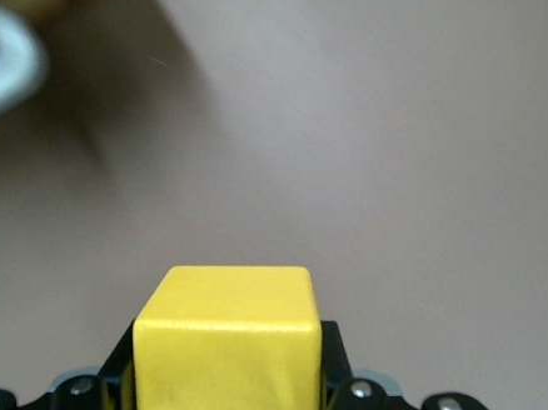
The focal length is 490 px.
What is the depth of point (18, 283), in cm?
33.5
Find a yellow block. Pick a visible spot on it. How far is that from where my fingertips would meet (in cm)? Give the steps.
Where the fingertips would meet: pixel (237, 348), depth ~ 16.4 cm
Yellow block: pixel (225, 335), depth ~ 12.3 cm
Ahead = object depth - fingertip depth = 12.3 - 16.4 = -4.1 cm
Right of the fingertips ~ 0.0 cm
Down from the fingertips ~ -1.8 cm
Straight-line distance = sqrt(ahead**2 + right**2 + down**2) = sqrt((-4.1)**2 + 0.0**2 + (-1.8)**2) = 4.5 cm
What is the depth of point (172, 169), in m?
0.339
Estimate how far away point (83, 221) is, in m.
0.338
